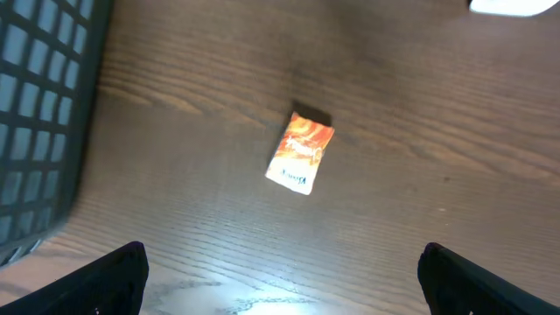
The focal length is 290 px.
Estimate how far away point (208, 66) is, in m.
0.328
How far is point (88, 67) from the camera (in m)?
0.303
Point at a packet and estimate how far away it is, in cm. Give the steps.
Location: (306, 138)
Edge pixels: (286, 186), (314, 121)
Apparent size = sqrt((314 - 286)**2 + (186 - 121)**2) = 71 px
True size ~ 7.3 cm
Depth = focal length * true size / apparent size = 290 * 7.3 / 71 = 29.8 cm
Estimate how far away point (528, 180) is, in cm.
32.1
